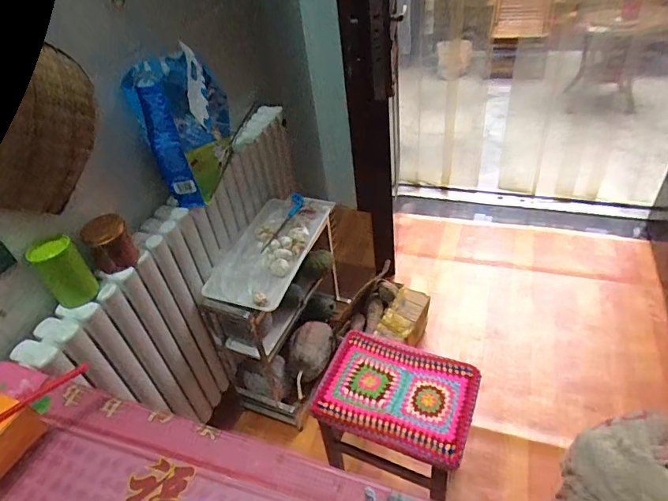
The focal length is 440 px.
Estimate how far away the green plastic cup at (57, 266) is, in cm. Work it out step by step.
Edge pixels: (40, 241), (83, 305)
Real size ≈ 16.3 cm
Apparent size = sqrt((83 - 40)^2 + (305 - 241)^2) = 77 px
Depth = focal length * real size / apparent size = 440 * 16.3 / 77 = 93.1 cm
